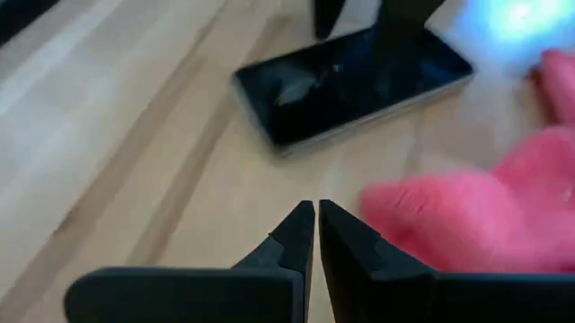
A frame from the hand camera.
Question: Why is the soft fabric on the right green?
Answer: It isn't green; it's pinkish-red.

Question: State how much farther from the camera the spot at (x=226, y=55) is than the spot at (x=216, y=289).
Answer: About 7.1 inches.

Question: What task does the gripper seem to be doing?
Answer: Possibly reaching for the pinkish-red fabric, but it's unclear.

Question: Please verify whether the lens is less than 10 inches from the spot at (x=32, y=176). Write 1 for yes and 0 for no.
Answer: 1

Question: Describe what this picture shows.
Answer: A blurry view past dark gripper fingers shows a light wooden slatted surface with a dark, flat rectangular object on it and some pinkish-red fabric at the right.

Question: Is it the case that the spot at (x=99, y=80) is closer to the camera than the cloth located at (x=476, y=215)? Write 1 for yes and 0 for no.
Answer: 0

